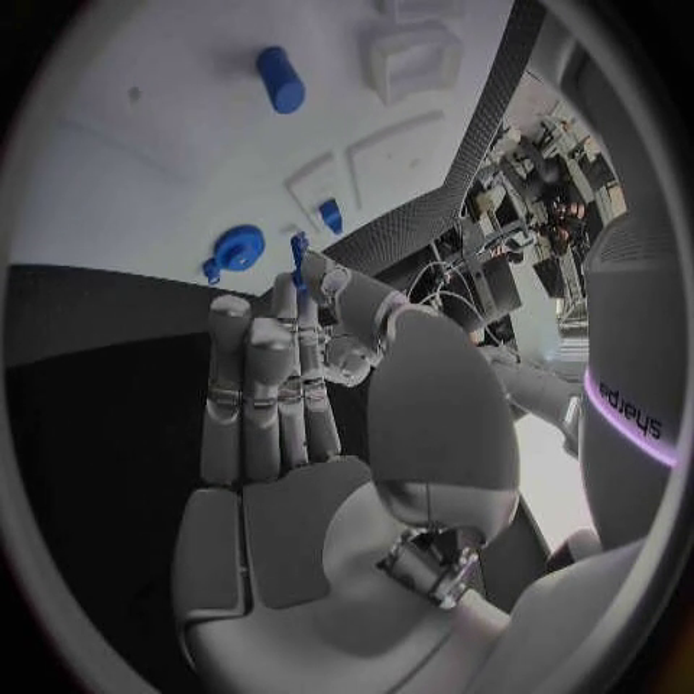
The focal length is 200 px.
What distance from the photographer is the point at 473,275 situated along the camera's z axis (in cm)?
94.5

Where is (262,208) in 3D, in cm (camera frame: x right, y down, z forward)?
(-8.3, -11.5, 17.3)

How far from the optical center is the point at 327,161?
155 mm

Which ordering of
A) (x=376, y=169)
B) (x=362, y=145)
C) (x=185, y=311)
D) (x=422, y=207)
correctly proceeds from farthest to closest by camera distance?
1. (x=422, y=207)
2. (x=185, y=311)
3. (x=376, y=169)
4. (x=362, y=145)

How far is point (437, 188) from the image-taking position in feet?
0.925

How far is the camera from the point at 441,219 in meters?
0.431

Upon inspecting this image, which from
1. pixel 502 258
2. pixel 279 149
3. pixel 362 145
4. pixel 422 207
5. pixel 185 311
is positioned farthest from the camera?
pixel 502 258

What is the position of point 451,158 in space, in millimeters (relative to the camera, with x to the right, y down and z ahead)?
(163, -223, 208)

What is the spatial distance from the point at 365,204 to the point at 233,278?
0.701ft

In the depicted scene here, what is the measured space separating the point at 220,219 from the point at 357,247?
0.991ft

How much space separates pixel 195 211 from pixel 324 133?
124 millimetres

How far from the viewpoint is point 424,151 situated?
0.588 feet

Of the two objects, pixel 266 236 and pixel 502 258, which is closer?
pixel 266 236

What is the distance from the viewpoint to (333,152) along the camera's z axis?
148 millimetres

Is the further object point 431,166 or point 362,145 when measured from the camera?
point 431,166

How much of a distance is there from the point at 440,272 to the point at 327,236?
1006 mm

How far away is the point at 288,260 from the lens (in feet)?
1.003

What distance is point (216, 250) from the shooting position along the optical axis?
179mm

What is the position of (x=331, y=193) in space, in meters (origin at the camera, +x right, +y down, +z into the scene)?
(-0.012, -0.143, 0.199)

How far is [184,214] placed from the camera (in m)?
0.119

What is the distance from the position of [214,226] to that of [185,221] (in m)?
0.032

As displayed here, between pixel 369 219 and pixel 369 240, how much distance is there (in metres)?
0.096

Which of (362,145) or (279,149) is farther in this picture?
(362,145)
